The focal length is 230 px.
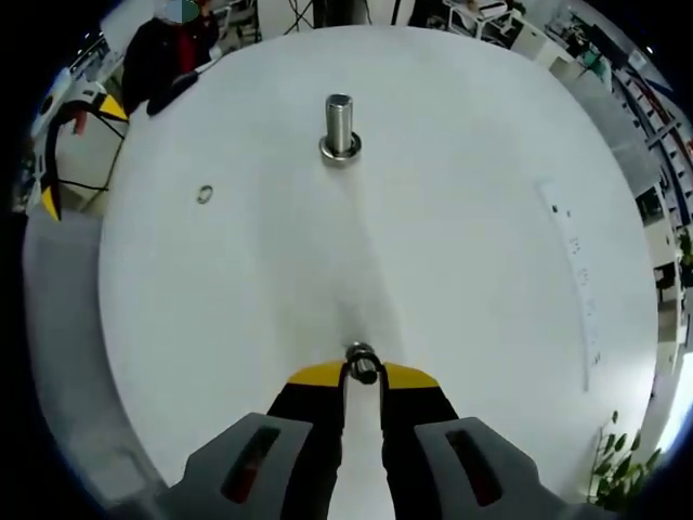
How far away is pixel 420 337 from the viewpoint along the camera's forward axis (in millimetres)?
163

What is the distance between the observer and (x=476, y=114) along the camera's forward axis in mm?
219

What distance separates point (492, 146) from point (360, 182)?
171 mm

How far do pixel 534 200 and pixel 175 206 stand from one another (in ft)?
1.271

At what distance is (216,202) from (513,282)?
28.3 centimetres

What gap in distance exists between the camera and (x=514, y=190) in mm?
197

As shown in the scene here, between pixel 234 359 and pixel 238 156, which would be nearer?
pixel 234 359

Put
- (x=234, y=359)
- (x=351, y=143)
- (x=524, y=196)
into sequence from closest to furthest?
1. (x=234, y=359)
2. (x=351, y=143)
3. (x=524, y=196)

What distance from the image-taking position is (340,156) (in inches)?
6.74

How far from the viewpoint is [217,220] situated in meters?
0.175

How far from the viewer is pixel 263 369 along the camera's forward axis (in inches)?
6.00

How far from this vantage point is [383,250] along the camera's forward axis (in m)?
0.175

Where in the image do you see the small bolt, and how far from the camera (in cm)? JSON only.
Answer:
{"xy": [363, 361], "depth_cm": 12.3}

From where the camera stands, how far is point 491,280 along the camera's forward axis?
0.573 feet

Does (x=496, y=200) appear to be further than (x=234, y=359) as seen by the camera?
Yes

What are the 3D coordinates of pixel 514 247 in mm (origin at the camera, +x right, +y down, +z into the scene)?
(154, -17, 182)

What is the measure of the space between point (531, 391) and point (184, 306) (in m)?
0.338

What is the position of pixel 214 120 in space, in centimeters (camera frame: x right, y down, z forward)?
(-17.0, -17.6, 20.0)
